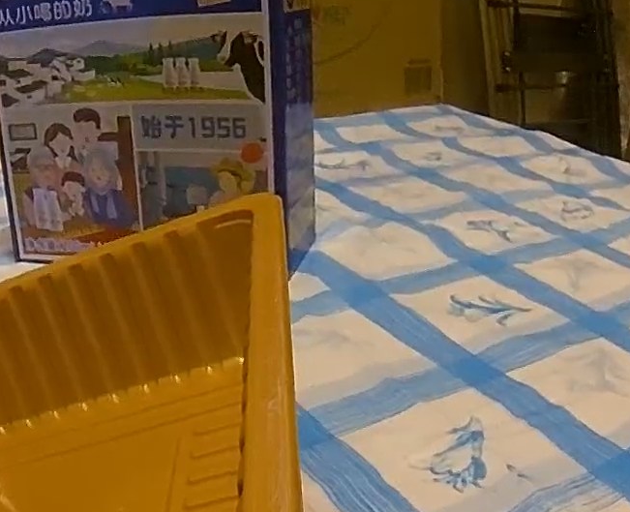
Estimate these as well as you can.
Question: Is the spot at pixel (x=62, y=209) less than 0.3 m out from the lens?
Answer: no

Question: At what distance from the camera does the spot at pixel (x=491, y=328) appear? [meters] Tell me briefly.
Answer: The distance from the camera to the spot at pixel (x=491, y=328) is 0.439 m.

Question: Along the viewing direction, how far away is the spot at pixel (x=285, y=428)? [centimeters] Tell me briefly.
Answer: Relative to the camera, the spot at pixel (x=285, y=428) sits at a depth of 14.1 cm.

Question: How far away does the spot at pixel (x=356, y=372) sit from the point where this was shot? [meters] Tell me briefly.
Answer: The distance between the lens and the spot at pixel (x=356, y=372) is 0.390 m.

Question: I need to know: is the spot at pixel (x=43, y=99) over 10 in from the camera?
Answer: yes

